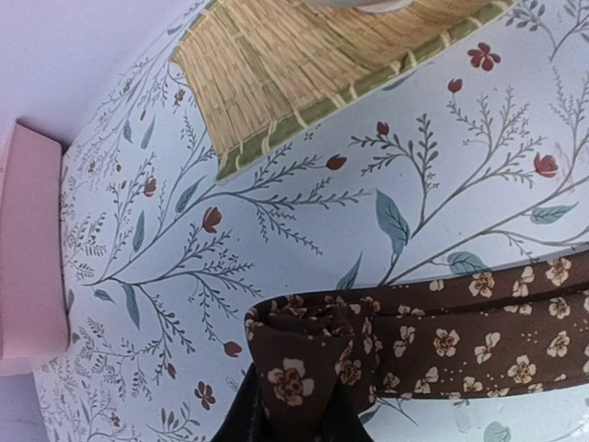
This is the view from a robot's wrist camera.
estimated depth of the spot at (456, 373): 9.9 centimeters
depth to the spot at (392, 360): 11.2 centimeters
sensor-to-spot at (85, 174) distance: 29.1 centimeters
depth to the spot at (151, 94): 25.0 centimeters
camera depth of the spot at (175, 330): 18.0 centimeters
depth of the spot at (48, 237): 28.2 centimeters
